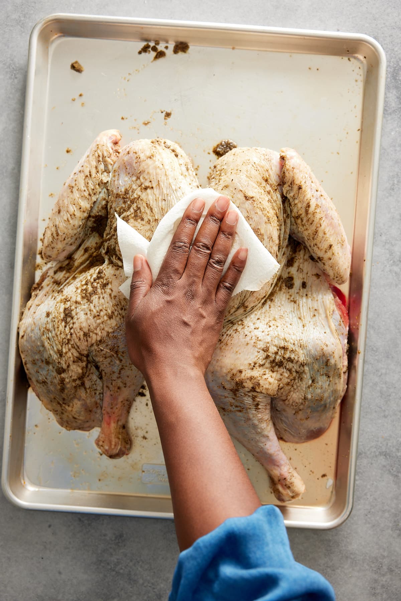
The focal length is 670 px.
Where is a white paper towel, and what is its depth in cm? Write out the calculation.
Location: (167, 230)
Edge pixels: (118, 236), (276, 261)
Size in the image = √((276 - 118)² + (261 - 236)²) = 160 px
Real size ≈ 13.4 cm
Depth = focal length · real size / size in the image = 670 · 13.4 / 160 = 56.1 cm
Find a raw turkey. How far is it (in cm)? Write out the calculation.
Location: (257, 331)
Edge pixels: (43, 253), (344, 346)
Size in the image = √((344 - 43)² + (346 - 253)²) = 315 px
Real size ≈ 28.6 cm
Depth = focal length · real size / size in the image = 670 · 28.6 / 315 = 60.8 cm
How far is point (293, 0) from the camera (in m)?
0.695
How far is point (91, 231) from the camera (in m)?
0.630
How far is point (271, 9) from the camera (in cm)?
69.4
